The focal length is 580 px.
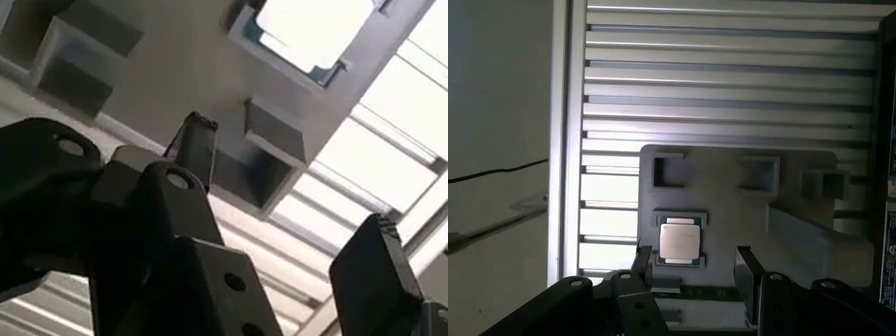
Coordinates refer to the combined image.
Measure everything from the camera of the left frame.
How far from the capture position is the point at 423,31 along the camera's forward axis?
281 mm

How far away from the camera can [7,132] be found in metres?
0.103

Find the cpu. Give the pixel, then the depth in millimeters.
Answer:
(311, 7), 259 millimeters

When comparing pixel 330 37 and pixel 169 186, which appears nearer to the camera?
pixel 169 186

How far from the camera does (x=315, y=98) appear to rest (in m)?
0.292

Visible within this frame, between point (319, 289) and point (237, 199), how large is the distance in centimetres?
11.3

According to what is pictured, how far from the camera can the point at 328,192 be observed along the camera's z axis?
0.326 metres

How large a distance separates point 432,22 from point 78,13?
0.166 meters

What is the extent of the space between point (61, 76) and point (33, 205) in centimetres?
19.3

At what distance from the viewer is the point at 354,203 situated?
0.328 meters

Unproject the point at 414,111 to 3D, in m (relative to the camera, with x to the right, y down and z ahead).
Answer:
(0.101, -0.030, 0.301)

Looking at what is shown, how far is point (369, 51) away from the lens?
279 millimetres

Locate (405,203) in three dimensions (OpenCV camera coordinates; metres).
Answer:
(0.105, 0.021, 0.325)

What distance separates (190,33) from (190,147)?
0.527 feet

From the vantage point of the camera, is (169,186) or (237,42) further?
(237,42)

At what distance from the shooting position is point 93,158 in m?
0.110

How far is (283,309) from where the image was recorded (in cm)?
36.7

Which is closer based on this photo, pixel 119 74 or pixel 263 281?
pixel 119 74
